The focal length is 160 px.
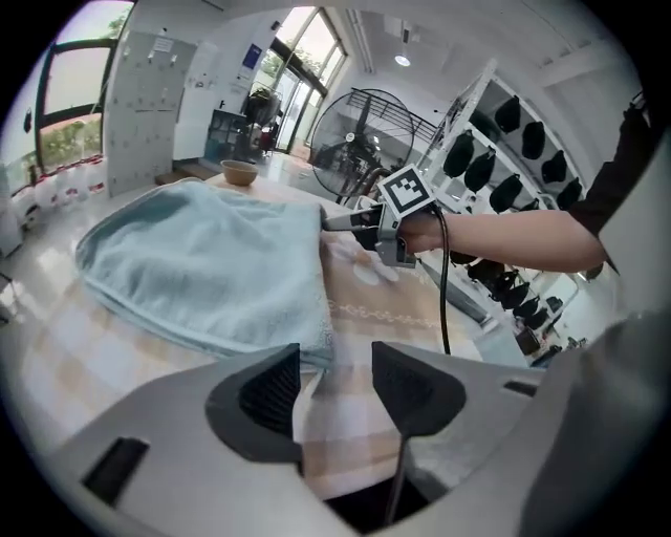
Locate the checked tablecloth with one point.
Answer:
(336, 431)

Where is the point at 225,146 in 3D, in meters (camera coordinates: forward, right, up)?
(2.220, -2.132, 2.282)

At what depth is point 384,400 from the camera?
92mm

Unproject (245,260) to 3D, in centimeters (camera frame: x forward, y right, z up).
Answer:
(17.6, -11.1, 0.6)

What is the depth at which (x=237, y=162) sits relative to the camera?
0.39 m

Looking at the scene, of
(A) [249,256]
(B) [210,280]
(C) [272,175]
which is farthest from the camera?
(C) [272,175]

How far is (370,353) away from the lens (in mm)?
180

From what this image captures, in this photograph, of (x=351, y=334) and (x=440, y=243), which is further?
(x=440, y=243)

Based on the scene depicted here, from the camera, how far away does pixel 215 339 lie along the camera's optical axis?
0.11 meters

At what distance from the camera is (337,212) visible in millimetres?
527

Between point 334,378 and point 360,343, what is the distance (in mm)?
57

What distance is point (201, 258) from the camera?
148 millimetres

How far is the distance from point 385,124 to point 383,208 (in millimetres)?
1046

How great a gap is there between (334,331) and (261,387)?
0.419ft

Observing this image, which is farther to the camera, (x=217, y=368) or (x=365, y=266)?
(x=365, y=266)

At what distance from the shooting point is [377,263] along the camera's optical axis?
0.37 m

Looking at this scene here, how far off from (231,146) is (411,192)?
3.80 meters

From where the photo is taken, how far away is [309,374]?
0.442 ft

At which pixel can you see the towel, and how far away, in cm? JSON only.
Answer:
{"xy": [210, 269], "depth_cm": 14.5}
